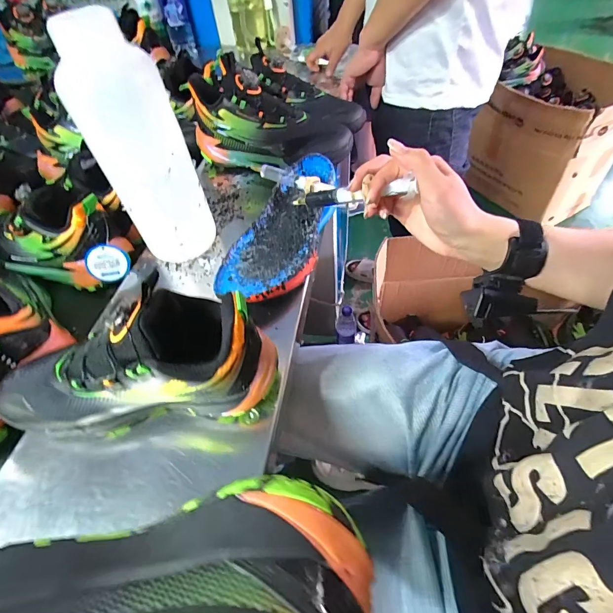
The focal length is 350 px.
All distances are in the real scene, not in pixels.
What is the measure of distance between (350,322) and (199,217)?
775 millimetres

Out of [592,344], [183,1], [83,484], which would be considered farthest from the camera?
[183,1]

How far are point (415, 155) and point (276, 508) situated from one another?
28.2cm

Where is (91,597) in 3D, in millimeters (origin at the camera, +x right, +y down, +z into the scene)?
(-88, 119, 145)

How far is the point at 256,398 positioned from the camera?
312mm

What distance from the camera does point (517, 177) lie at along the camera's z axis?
145.7 centimetres

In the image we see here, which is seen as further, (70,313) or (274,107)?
(274,107)

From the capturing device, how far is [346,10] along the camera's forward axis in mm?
823

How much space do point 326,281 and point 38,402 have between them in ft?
2.452

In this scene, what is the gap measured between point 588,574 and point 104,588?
0.202 m

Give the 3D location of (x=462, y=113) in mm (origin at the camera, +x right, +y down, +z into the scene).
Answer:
(303, -373, 686)

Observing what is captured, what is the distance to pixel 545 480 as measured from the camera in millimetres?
193

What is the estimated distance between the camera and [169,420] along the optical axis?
0.346 m

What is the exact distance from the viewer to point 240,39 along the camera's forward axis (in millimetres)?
975

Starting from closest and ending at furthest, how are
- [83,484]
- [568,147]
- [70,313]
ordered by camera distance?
[83,484] < [70,313] < [568,147]

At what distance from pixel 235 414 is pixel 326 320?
2.388 ft

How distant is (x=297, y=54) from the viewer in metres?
0.880

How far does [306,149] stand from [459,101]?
349mm

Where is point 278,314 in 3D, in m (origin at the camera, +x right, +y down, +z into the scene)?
(-0.033, 0.009, 0.419)

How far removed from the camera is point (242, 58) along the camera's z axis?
0.954 meters

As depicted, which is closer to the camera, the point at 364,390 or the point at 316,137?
the point at 364,390

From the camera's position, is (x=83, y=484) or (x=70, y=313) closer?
(x=83, y=484)

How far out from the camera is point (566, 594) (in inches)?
6.18
